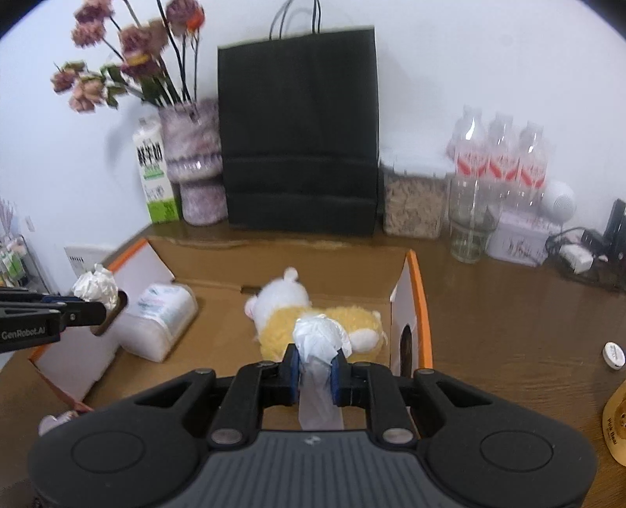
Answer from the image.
Operator: Where along the depth axis is the crumpled white tissue at pixel (x=318, y=340), counting from the camera? Answer in cm.
Robot: Depth: 12.3 centimetres.
Operator: For this image, determine the depth of the grain jar at pixel (x=415, y=199). Answer in cm.
Robot: Around 40.9 centimetres.
Operator: What's the depth to the surface at (x=460, y=340)? Answer in cm.
Robot: About 27.0 centimetres from the camera.
Operator: how far away is the surface at (x=139, y=94) from the camera in this shot
Answer in cm.
Robot: Estimated at 37.4 centimetres.
Operator: Work out how far the white tissue pack at pixel (x=161, y=312) is from the camera's viewpoint. Answer in cm.
Robot: Maybe 25.8 centimetres.
